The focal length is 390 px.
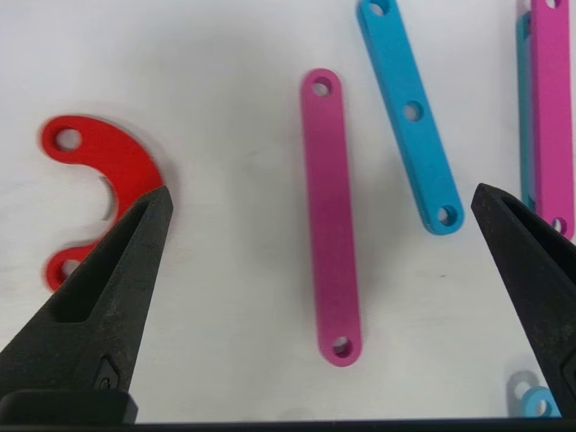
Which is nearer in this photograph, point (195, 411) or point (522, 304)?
point (522, 304)

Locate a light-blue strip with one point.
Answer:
(411, 114)

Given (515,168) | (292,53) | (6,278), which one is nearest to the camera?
(6,278)

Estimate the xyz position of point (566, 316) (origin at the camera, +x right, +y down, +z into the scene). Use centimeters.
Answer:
(5.8, 2.1, 7.8)

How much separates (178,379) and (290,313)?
0.173 feet

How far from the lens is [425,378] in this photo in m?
0.180

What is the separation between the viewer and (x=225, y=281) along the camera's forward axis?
163mm

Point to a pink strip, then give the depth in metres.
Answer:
(330, 216), 0.166 metres

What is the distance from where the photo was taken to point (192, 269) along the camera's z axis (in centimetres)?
16.1

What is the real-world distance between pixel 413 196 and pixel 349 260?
0.046 metres

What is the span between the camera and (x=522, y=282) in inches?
3.73

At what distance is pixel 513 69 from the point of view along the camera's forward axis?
0.197 m

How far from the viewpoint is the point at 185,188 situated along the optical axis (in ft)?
0.531

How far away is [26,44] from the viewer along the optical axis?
152mm

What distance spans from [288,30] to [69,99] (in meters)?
0.097

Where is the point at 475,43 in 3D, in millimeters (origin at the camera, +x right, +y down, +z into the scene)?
(96, -88, 194)

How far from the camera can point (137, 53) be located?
160 millimetres

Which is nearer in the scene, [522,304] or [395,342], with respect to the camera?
[522,304]

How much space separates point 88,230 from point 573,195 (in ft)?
0.727
